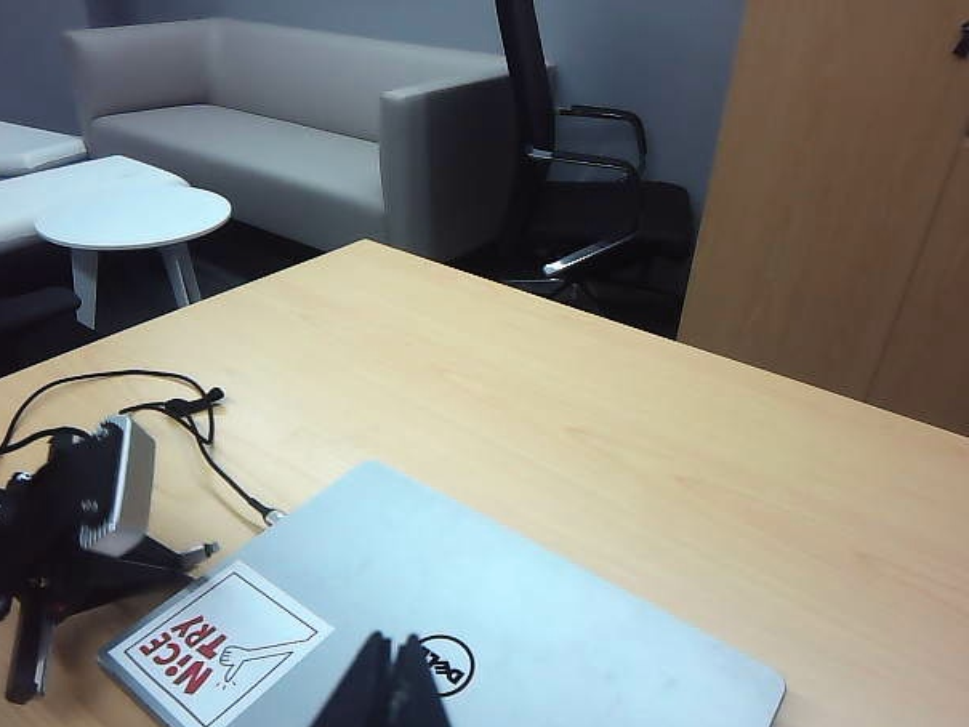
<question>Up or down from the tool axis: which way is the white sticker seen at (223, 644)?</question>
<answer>down</answer>
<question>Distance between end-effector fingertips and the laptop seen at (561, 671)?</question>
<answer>35 centimeters</answer>
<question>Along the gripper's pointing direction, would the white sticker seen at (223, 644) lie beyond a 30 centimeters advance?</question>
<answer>nope</answer>
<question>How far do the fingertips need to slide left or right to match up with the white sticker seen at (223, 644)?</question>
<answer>left by 14 centimeters</answer>
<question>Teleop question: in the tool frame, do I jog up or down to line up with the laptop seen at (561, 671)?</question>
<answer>down</answer>
